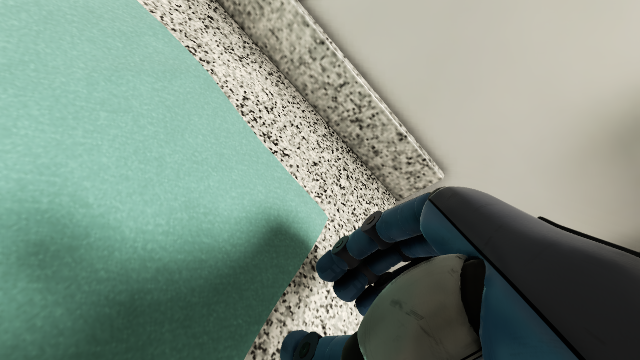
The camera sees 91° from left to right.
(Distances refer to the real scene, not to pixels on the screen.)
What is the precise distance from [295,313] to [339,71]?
0.700 feet

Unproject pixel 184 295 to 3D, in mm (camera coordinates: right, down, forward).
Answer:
(-71, 61, 166)

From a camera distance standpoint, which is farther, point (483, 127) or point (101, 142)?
point (483, 127)

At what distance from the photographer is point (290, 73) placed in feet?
1.038

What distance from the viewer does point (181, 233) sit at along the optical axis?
0.179m

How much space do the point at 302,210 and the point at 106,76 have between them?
0.515 ft

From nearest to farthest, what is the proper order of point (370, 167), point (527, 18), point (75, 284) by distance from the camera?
1. point (75, 284)
2. point (527, 18)
3. point (370, 167)

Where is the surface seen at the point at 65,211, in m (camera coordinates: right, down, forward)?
(-0.120, 0.015, 0.148)

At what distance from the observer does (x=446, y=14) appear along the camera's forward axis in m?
0.253

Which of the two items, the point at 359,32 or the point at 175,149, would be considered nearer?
the point at 175,149

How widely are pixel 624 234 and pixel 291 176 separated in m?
0.318

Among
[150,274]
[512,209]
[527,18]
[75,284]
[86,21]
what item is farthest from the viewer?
[527,18]

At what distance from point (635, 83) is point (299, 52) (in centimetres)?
26.7

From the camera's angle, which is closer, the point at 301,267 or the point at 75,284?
the point at 75,284

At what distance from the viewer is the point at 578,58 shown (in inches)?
9.37

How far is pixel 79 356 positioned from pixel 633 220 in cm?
41.8

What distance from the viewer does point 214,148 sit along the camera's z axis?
22.2cm

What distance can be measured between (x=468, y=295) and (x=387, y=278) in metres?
0.094

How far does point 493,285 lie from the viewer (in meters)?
0.065

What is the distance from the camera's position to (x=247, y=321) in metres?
0.181

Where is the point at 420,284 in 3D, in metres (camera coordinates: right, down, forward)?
(0.024, 0.025, 0.077)

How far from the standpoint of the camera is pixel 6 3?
17.4cm

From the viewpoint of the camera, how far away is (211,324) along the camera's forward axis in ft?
0.551
